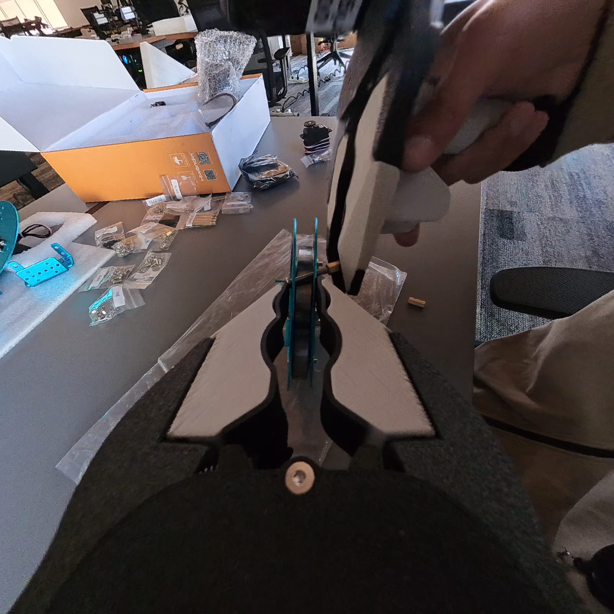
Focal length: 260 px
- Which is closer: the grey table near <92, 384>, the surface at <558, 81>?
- The surface at <558, 81> is nearer the lens.
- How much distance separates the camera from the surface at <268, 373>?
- Close to 79 mm.
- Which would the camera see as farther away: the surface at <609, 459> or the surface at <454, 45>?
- I think the surface at <609, 459>.
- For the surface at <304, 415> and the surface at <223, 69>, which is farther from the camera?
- The surface at <223, 69> is more distant.
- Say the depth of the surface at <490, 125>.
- I'd say 155 mm.
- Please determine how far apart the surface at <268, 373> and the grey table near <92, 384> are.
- Estimated: 253 mm.
